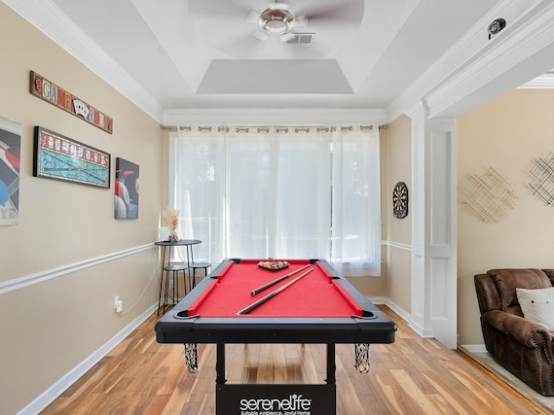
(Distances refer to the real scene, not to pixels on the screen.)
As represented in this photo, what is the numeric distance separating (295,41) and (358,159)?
184cm

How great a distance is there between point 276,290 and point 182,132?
9.69ft

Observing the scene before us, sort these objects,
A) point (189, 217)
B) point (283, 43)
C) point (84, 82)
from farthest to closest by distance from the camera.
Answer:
point (189, 217) → point (283, 43) → point (84, 82)

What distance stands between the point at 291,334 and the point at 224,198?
2932mm

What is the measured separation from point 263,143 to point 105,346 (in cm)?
296

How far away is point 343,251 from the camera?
4153mm

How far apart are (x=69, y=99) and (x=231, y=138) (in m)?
2.16

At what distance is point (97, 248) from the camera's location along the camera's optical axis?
2604mm

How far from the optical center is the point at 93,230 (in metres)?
2.55

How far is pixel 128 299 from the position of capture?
3170mm

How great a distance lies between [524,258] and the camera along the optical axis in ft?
11.4

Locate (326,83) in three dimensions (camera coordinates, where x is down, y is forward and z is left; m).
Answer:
(-1.46, 3.54, -0.58)

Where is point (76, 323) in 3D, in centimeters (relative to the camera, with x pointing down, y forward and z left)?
(90, 230, 156)

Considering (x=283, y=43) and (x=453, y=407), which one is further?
(x=283, y=43)

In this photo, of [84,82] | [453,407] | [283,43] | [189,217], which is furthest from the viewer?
[189,217]

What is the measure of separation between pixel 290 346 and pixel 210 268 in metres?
1.70

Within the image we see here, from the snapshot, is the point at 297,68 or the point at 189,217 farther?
the point at 189,217

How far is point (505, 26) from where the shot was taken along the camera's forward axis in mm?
2038

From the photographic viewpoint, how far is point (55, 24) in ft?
6.71

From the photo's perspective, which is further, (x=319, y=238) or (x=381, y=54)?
(x=319, y=238)

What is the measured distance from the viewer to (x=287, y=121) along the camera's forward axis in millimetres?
4200

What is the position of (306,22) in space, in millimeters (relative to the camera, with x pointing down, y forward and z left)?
(-1502, 2450, -235)

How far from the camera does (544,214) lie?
3.50 metres
